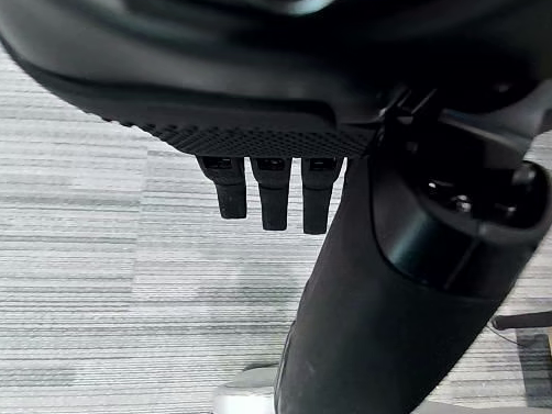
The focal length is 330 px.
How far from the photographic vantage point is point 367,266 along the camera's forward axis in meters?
0.067

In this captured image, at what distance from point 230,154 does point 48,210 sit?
0.649 m

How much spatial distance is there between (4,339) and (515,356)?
0.867 meters

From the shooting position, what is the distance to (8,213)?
23.93 inches

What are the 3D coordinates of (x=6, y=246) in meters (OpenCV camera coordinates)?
(-0.450, 0.067, 0.597)

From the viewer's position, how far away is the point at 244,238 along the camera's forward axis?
60.7cm

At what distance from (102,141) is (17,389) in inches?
16.81

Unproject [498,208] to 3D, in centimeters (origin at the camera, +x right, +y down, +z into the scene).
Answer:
(4.1, 0.0, 5.9)

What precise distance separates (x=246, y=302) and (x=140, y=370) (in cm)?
19.9

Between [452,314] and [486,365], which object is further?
[486,365]

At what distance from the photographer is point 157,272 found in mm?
592

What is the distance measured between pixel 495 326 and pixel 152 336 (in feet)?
1.995

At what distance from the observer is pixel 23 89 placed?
2.148 feet

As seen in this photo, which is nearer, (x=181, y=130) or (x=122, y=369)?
(x=181, y=130)

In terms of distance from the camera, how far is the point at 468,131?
0.058m

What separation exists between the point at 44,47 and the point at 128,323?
1.971 feet

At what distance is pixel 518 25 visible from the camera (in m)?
0.044

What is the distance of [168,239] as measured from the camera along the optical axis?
605 mm

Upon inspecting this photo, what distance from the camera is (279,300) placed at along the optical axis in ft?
1.916

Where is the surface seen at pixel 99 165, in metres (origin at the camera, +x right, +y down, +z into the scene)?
(-0.314, -0.074, 0.631)

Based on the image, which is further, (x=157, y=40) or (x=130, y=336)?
(x=130, y=336)
